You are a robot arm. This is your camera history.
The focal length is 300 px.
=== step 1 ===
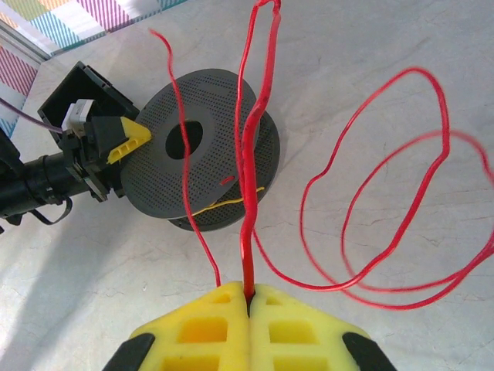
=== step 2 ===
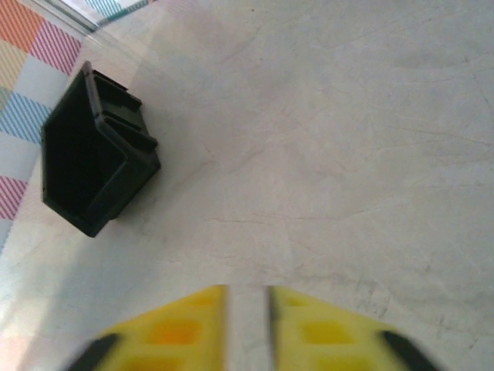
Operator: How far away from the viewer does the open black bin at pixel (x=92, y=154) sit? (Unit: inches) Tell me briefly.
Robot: 17 inches or so.
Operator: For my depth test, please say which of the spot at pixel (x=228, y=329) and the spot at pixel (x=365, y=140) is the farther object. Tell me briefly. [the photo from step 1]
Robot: The spot at pixel (x=365, y=140) is the more distant one.
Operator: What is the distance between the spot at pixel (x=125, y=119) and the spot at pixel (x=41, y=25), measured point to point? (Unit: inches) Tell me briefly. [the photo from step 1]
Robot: They're about 24 inches apart.
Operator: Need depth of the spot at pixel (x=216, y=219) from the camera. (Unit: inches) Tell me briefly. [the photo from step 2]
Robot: The camera is 11 inches from the spot at pixel (x=216, y=219).
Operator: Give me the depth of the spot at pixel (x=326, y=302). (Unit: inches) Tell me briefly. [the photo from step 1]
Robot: Roughly 12 inches.
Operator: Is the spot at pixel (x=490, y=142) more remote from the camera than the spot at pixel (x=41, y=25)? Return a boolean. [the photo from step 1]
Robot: False
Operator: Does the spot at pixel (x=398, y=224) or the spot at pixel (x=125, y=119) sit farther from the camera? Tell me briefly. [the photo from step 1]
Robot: The spot at pixel (x=125, y=119), it's more distant.
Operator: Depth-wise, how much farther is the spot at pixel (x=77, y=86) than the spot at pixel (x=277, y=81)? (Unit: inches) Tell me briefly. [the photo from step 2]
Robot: Roughly 4 inches farther from the camera.
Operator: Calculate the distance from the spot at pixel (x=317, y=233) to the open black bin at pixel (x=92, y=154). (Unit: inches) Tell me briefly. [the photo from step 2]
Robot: Best guess: 14 inches.
